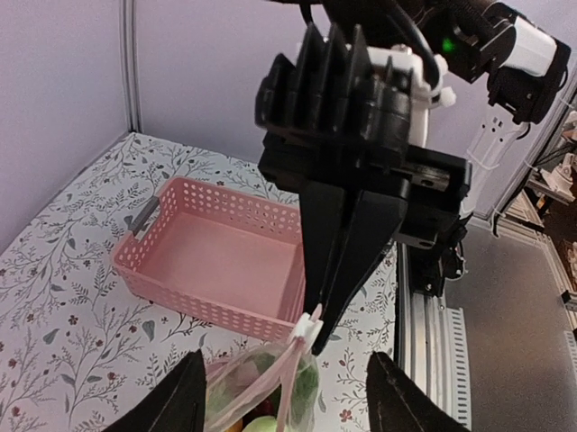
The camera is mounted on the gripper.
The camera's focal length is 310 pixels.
Query: Vector, fingertips to the green leaf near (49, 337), camera axes x right, y down, z forward, cm.
Result: (-34.8, 13.4, 24.0)
